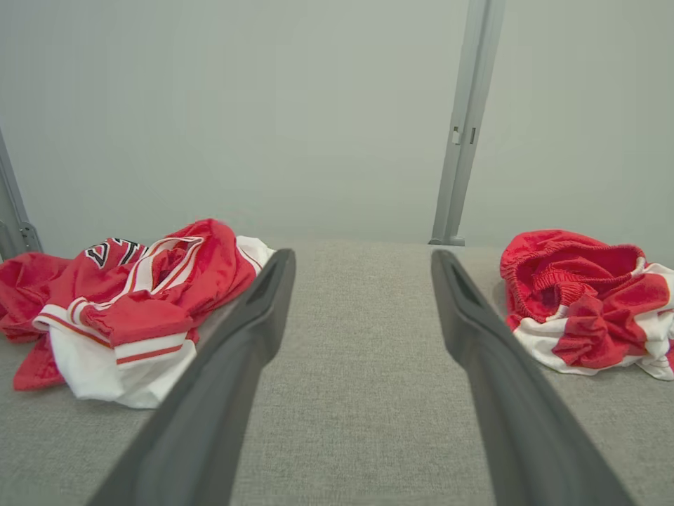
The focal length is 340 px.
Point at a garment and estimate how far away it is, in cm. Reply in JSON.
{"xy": [595, 313], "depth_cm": 27.0}
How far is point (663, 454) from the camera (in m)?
0.227
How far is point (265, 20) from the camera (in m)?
0.650
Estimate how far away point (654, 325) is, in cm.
27.3
